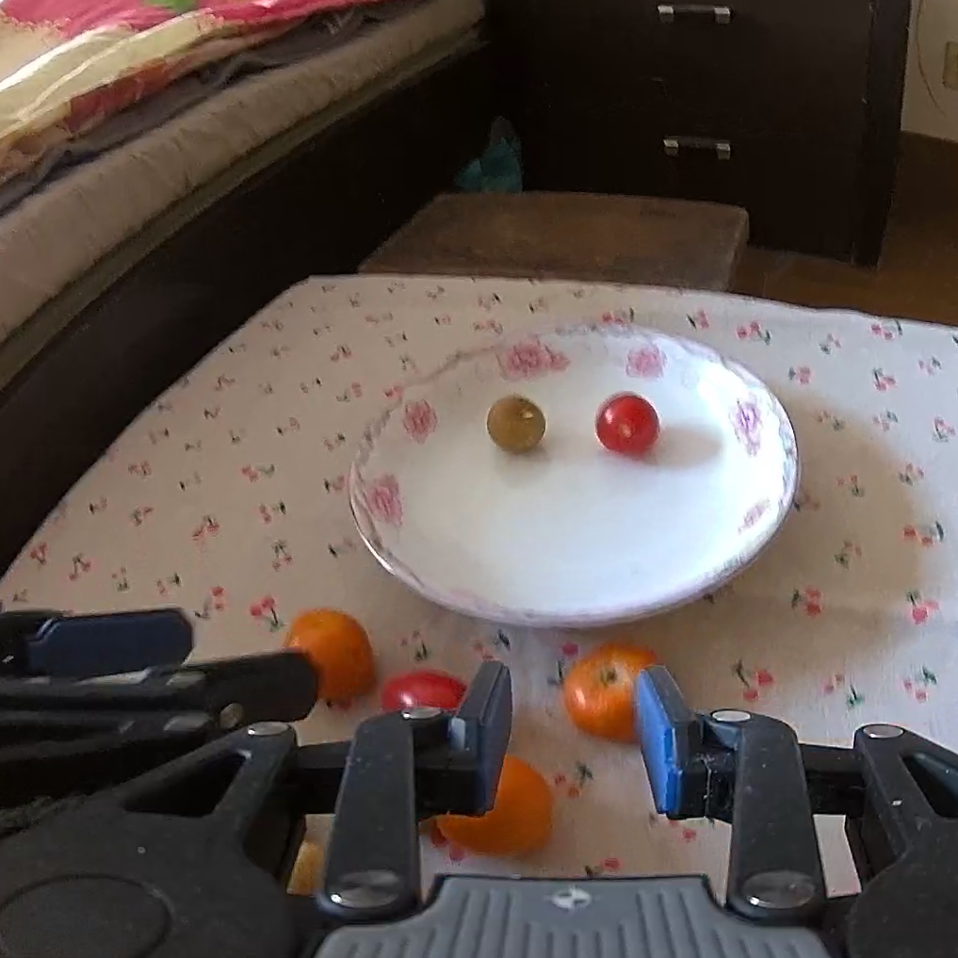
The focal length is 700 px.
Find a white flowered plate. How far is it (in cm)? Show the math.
Location: (584, 542)
Edge pixels: (351, 493), (799, 462)
Size in the image = √((799 − 351)² + (493 − 462)²) = 449 px
True size ≈ 18.3 cm
Distance = focal length × true size ÷ size in the image = 700 × 18.3 ÷ 449 = 28.5 cm
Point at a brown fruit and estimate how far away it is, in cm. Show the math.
Location: (515, 422)
Edge pixels: (516, 395), (516, 455)
Size in the image = 455 − 395 = 60 px
True size ≈ 2.8 cm
Distance = focal length × true size ÷ size in the image = 700 × 2.8 ÷ 60 = 32.7 cm
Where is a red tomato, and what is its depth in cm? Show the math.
Location: (626, 424)
Edge pixels: (597, 414), (660, 435)
Size in the image = √((660 − 597)² + (435 − 414)²) = 66 px
True size ≈ 2.9 cm
Distance = focal length × true size ÷ size in the image = 700 × 2.9 ÷ 66 = 30.8 cm
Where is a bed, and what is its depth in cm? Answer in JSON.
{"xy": [47, 146], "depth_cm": 32.4}
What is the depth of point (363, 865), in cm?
6.1
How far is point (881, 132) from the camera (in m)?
0.774
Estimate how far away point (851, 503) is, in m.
0.297
